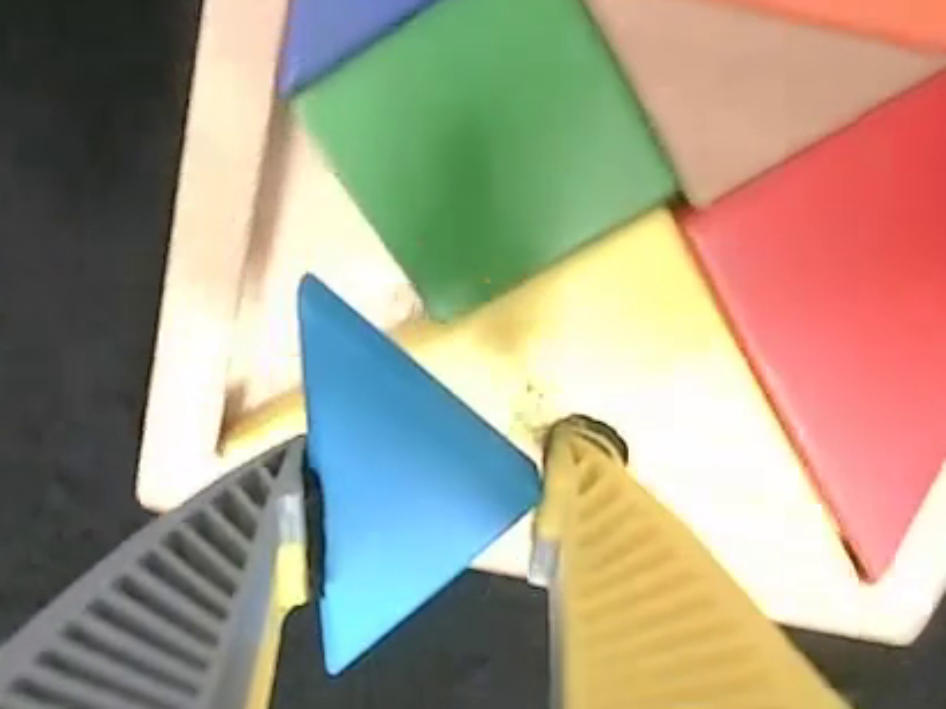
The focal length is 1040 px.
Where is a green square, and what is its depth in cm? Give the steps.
Location: (486, 134)
Endpoints: (360, 206), (612, 62)
Apparent span = √((612 - 360)² + (206 - 62)²) = 290 px
Actual span ≈ 3.5 cm
Distance = focal length × actual span / apparent span = 1040 × 3.5 / 290 = 12.6 cm
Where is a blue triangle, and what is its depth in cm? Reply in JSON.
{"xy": [424, 482], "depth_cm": 11.5}
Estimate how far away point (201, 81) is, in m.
0.123
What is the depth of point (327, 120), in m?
0.126
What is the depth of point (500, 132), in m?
0.127
